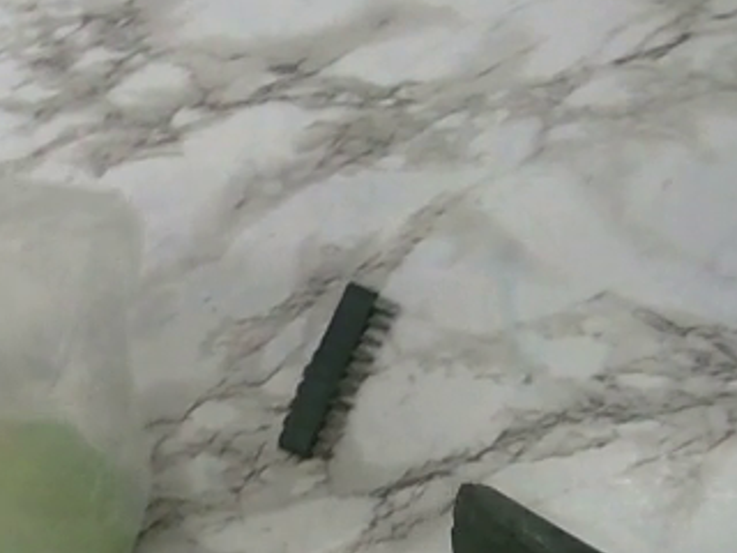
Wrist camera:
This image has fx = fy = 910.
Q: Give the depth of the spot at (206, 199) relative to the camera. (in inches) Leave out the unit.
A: 16.7
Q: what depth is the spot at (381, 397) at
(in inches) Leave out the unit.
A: 15.1
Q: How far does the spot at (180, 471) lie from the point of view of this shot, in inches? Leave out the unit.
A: 15.3
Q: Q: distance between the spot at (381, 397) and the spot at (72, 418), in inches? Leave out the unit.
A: 5.7
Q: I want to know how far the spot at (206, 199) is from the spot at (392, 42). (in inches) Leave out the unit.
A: 4.3
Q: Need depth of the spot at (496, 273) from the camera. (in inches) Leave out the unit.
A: 15.4
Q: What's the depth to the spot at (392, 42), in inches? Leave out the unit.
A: 17.0
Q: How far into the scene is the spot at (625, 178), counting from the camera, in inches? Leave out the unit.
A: 15.5
